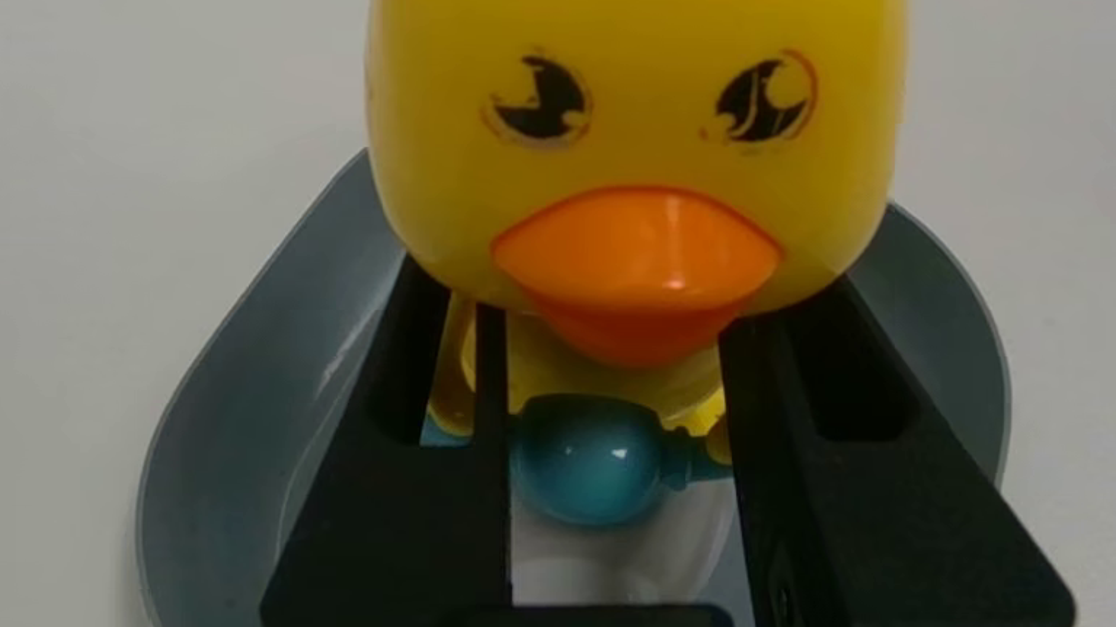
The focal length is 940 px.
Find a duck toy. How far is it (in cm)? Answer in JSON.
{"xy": [630, 53], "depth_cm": 7.6}
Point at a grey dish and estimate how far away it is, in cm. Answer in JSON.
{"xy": [233, 473], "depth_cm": 17.5}
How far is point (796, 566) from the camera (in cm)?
8.2
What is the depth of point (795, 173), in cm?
8.2
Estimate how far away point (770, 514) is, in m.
0.09
